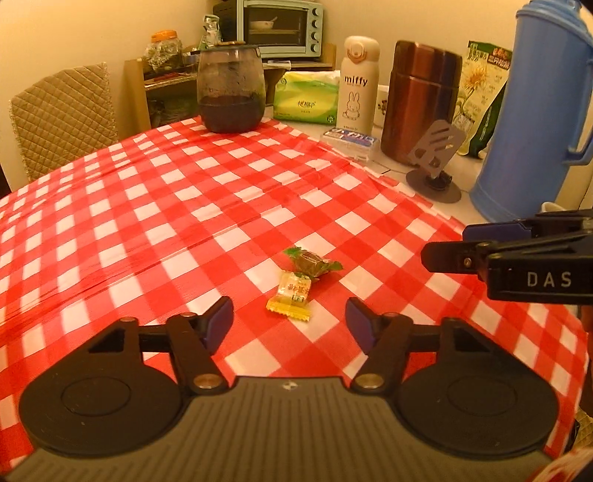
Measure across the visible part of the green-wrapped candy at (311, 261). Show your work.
True size ≈ 2.1 cm
Edges: (306, 276), (315, 253)
Apparent size = √((315 − 306)² + (276 − 253)²) = 25 px
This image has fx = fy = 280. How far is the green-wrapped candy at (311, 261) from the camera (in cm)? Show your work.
Distance from the camera = focal length × true size ÷ apparent size = 280 × 2.1 ÷ 25 = 23.5 cm
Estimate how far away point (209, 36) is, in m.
0.949
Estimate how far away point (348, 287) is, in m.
0.218
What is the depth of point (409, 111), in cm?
36.1
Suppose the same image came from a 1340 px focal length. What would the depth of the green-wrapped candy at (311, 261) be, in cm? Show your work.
Distance from the camera = focal length × true size ÷ apparent size = 1340 × 2.1 ÷ 25 = 112.6 cm
